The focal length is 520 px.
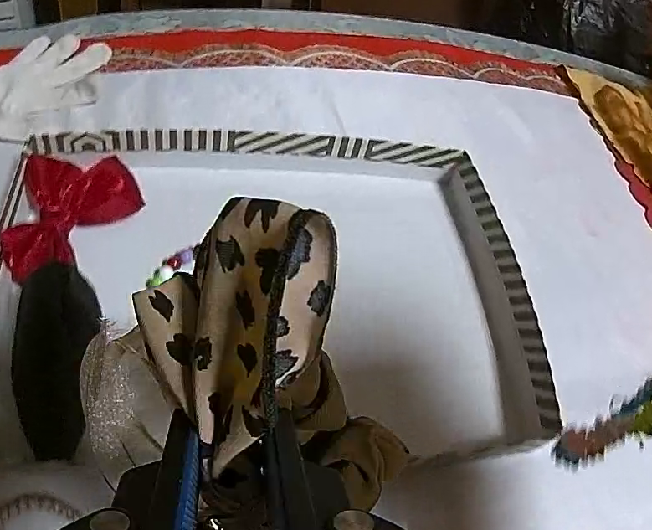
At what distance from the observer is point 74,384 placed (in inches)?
8.82

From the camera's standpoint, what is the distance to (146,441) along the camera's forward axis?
0.12m

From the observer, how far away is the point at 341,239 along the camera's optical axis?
1.166 ft

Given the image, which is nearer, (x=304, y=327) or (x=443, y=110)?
(x=304, y=327)

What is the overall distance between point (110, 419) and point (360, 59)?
1.560 ft

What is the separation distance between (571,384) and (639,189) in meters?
0.30

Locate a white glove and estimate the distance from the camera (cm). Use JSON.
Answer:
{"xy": [17, 91], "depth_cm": 37.3}

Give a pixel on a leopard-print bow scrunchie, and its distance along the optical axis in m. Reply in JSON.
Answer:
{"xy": [259, 317], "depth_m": 0.109}

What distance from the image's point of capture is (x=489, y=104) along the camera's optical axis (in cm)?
51.7

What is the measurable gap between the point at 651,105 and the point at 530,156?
1.119ft

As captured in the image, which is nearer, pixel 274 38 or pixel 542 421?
pixel 542 421

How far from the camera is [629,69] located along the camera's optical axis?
82.4 cm

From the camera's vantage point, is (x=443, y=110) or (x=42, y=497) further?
(x=443, y=110)

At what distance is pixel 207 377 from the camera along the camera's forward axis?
0.11m

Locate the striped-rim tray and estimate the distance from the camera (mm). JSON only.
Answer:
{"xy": [494, 234], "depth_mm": 356}

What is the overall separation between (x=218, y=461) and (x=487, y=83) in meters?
0.55

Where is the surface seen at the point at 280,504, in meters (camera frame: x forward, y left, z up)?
(0.083, 0.007, -0.042)

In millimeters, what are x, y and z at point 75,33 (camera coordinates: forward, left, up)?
(460, 254, 253)

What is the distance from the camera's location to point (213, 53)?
1.536 feet

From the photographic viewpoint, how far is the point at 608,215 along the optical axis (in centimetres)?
46.2
